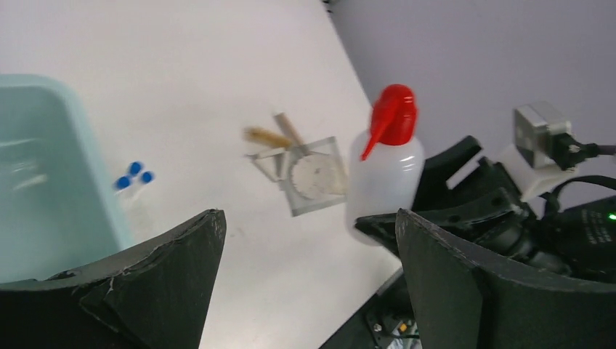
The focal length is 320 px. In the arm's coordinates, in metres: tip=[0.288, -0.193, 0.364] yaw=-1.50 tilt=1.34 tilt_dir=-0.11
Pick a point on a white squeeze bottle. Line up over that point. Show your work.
White squeeze bottle: pixel (386, 160)
Where the gripper would land: (147, 276)
Offset right in the picture ≈ 0.088 m
Offset up in the picture ≈ 0.063 m
Picture right, in the arm's axes = (cos(yaw), sin(yaw)) = (cos(-1.50), sin(-1.50)) = (0.071, -0.997)
Picture up, in the arm's axes = (-sin(yaw), cos(yaw)) = (0.997, 0.071)
Move = offset right × picture right + offset up × picture up = 0.088 × (0.071, -0.997) + 0.063 × (0.997, 0.071) = (0.069, -0.083) m
New position = tip + move = (0.288, -0.193) + (0.069, -0.083) = (0.357, -0.276) m
Distance to move = √(0.069² + (-0.083)²) = 0.108 m
Lined up already (within 0.02 m)? 0.108 ≥ 0.02, so no
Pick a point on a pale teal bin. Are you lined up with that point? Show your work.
Pale teal bin: pixel (62, 222)
Where the gripper would land: (147, 276)
Offset right in the picture ≈ -0.102 m
Offset up in the picture ≈ 0.053 m
Picture right, in the arm's axes = (cos(yaw), sin(yaw)) = (cos(-1.50), sin(-1.50)) = (0.071, -0.997)
Picture up, in the arm's axes = (-sin(yaw), cos(yaw)) = (0.997, 0.071)
Move = offset right × picture right + offset up × picture up = -0.102 × (0.071, -0.997) + 0.053 × (0.997, 0.071) = (0.046, 0.105) m
New position = tip + move = (0.288, -0.193) + (0.046, 0.105) = (0.334, -0.088) m
Distance to move = √(0.046² + 0.105²) = 0.115 m
Lined up (within 0.02 m)? 0.115 ≥ 0.02, so no
